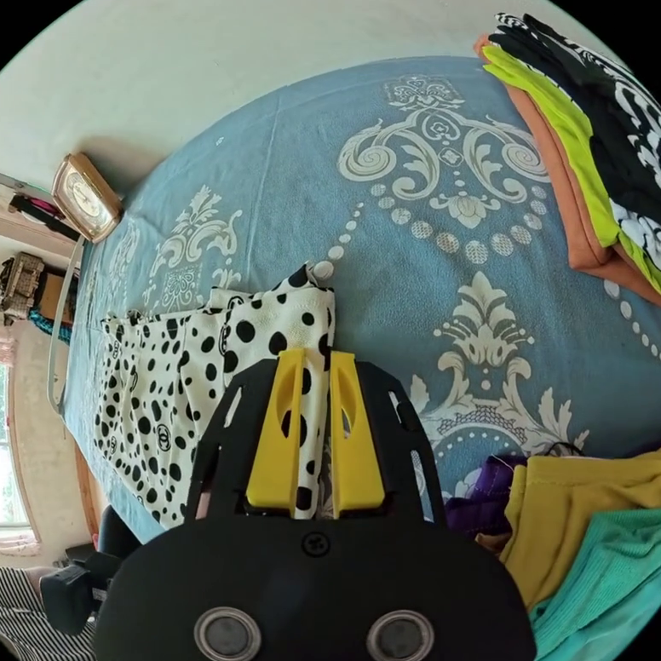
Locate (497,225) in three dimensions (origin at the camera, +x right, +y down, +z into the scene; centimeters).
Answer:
(16.3, -10.7, 19.3)

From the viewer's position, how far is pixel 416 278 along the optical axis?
214 millimetres

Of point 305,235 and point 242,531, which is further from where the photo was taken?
point 305,235

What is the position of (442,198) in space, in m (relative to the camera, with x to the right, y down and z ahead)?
(0.118, -0.142, 0.222)

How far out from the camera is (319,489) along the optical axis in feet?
0.651

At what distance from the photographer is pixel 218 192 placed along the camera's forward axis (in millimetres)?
387

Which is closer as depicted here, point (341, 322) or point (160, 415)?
point (341, 322)

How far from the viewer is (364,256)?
0.791 feet

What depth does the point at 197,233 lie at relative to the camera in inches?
15.21

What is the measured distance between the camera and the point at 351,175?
0.899 feet

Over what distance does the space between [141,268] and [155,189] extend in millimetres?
324

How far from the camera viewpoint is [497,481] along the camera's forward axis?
0.441 feet

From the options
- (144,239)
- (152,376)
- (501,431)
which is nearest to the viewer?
(501,431)

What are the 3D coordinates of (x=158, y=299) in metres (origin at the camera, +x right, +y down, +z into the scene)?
(-0.336, -0.071, 0.400)

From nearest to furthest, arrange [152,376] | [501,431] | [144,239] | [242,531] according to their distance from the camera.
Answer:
1. [242,531]
2. [501,431]
3. [152,376]
4. [144,239]

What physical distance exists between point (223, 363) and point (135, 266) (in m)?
0.500

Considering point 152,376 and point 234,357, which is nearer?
point 234,357

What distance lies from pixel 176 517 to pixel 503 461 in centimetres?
44.4

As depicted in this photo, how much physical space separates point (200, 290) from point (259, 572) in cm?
38.4

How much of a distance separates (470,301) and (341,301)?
0.120m

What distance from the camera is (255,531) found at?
0.041 metres

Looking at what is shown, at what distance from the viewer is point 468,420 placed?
0.167 metres

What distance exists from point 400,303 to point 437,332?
4.2 cm
